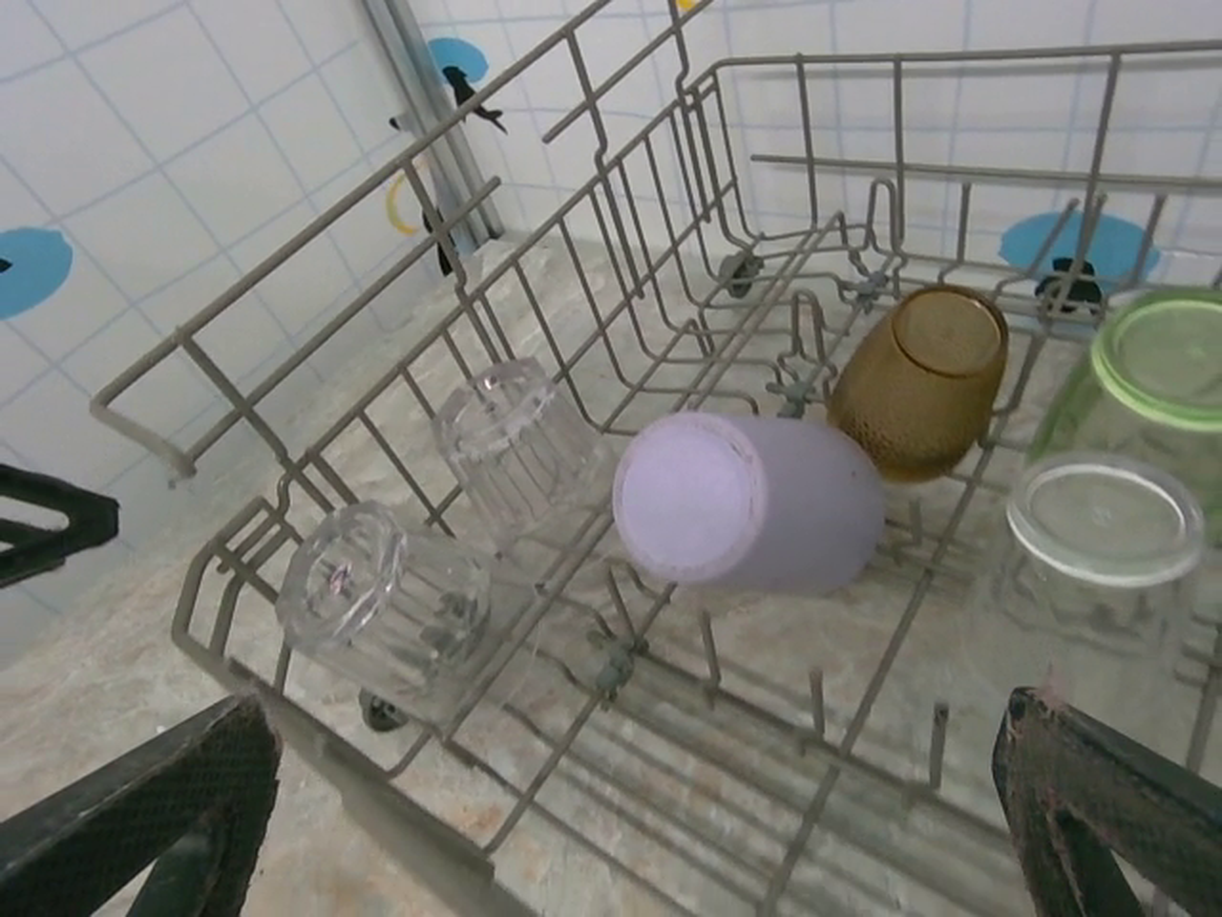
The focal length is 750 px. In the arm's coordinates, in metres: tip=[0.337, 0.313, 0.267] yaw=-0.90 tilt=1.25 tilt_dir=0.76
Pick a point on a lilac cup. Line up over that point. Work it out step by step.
Lilac cup: at (755, 501)
Spot straight below the gripper: below the picture
Offset right in the picture ≈ 0.014 m
Offset up in the picture ≈ 0.123 m
Picture right, in the arm's axes = (cos(yaw), sin(yaw)) = (cos(-0.90), sin(-0.90)) = (0.622, -0.783)
Picture up, in the arm's axes = (-sin(yaw), cos(yaw)) = (0.783, 0.622)
Move = offset right × picture right + offset up × picture up = 0.014 × (0.622, -0.783) + 0.123 × (0.783, 0.622) = (0.105, 0.066) m
Goal = tip + move = (0.337, 0.313) + (0.105, 0.066) = (0.442, 0.379) m
Length of the move = √(0.105² + 0.066²) = 0.124 m
Lined up to begin with (within 0.02 m)? 0.124 ≥ 0.02, so no
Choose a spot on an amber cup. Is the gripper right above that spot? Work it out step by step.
Amber cup: at (927, 383)
Spot straight below the gripper: below the picture
Offset right in the picture ≈ 0.091 m
Offset up in the picture ≈ 0.201 m
Picture right, in the arm's axes = (cos(yaw), sin(yaw)) = (cos(-0.90), sin(-0.90)) = (0.622, -0.783)
Picture up, in the arm's axes = (-sin(yaw), cos(yaw)) = (0.783, 0.622)
Move = offset right × picture right + offset up × picture up = 0.091 × (0.622, -0.783) + 0.201 × (0.783, 0.622) = (0.214, 0.054) m
Goal = tip + move = (0.337, 0.313) + (0.214, 0.054) = (0.551, 0.367) m
Length of the move = √(0.214² + 0.054²) = 0.221 m
Lined up (within 0.02 m)? 0.221 ≥ 0.02, so no
